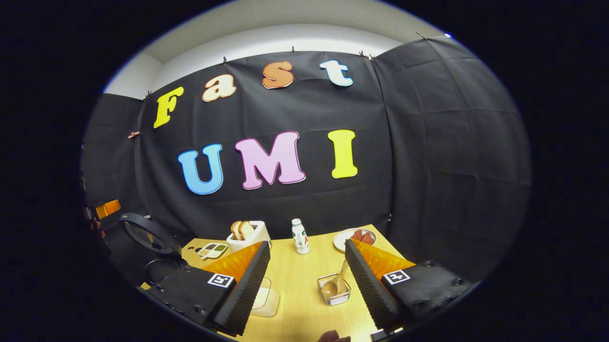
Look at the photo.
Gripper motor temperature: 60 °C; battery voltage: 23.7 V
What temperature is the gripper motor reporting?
The gripper motor is reporting 60 °C.
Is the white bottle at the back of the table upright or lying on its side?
The white bottle is standing upright.
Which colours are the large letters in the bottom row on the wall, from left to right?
Blue, pink, yellow
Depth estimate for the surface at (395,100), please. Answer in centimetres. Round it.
81
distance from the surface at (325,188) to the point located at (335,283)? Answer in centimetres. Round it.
61
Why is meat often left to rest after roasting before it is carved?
Resting helps the meat keep its juices when it is cut.
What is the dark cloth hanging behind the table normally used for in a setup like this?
It serves as a plain backdrop that hides whatever is behind it.
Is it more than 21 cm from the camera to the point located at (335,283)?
yep
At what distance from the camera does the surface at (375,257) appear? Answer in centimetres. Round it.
10
